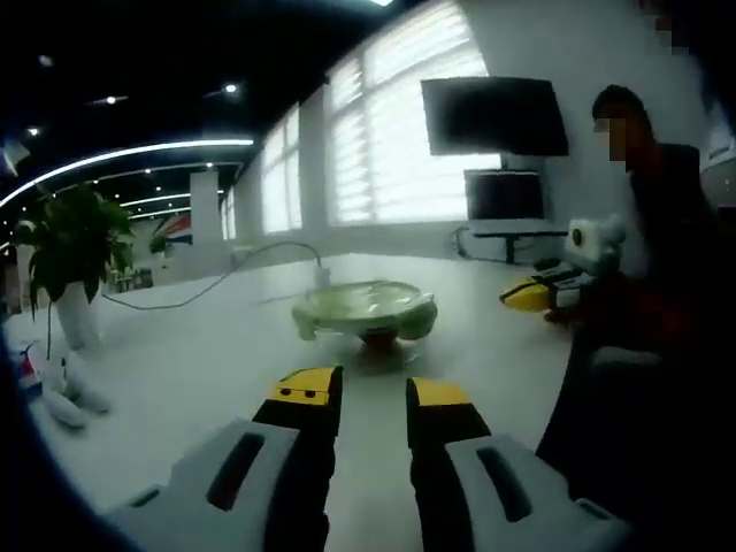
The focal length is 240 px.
Is the white plug near 321,274 or is the white tabletop near 207,368 the farther one from the camera?
the white plug

Answer this for the image: the point at 568,142 closer to the camera than the point at 375,146? True or false?
true

the depth at the point at 462,206, in centimeters?
about 134.9 cm

Is the point at 205,378 less than 40 cm from the camera? True or false?
true

Which one is deeper in the image, the point at 328,154 or the point at 384,90?
the point at 328,154

What is the depth value of the point at 523,162, in centimeters?
about 94.7 cm

